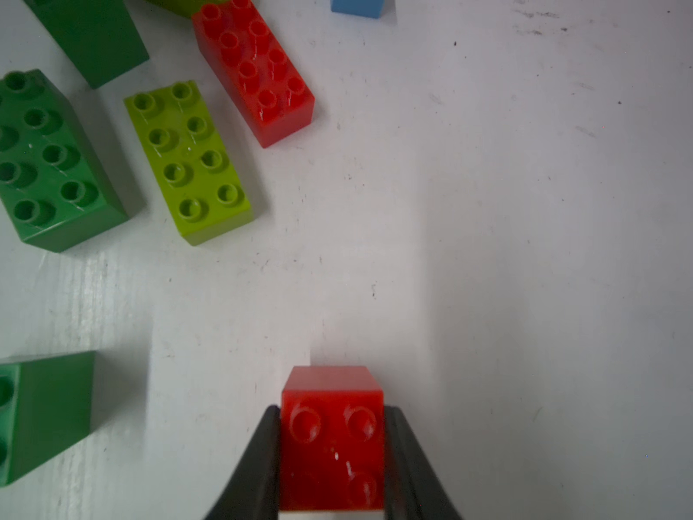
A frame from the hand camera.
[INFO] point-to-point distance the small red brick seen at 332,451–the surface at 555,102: 10.2 inches
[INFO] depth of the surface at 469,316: 6.7 inches
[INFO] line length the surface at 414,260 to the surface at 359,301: 1.5 inches
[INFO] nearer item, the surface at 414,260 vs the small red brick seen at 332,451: The small red brick seen at 332,451
